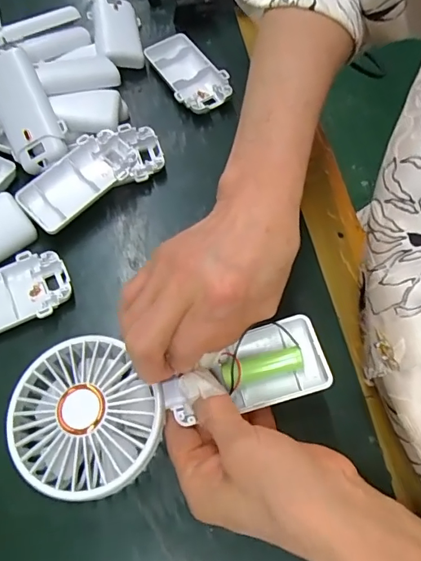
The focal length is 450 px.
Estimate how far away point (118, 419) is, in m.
0.244
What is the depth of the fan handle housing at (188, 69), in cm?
41.4
